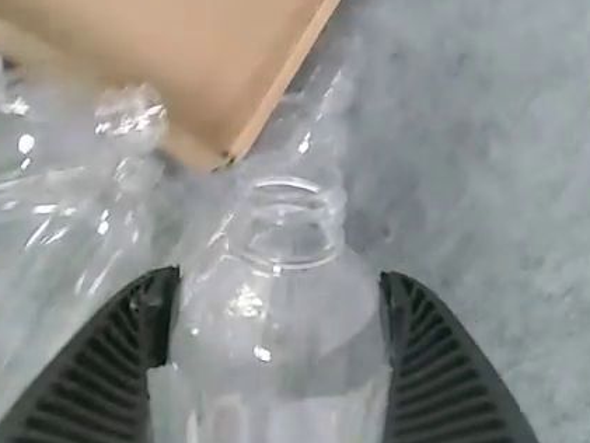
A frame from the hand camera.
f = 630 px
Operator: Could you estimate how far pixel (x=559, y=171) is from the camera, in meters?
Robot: 0.302 meters.
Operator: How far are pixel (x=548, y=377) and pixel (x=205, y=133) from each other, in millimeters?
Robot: 191 millimeters.
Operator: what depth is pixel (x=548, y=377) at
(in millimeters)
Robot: 294 millimeters.
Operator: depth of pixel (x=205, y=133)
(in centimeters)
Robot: 25.3 centimeters.
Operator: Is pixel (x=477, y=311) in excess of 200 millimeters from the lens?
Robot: Yes.
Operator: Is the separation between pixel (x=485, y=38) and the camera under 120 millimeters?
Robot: No.
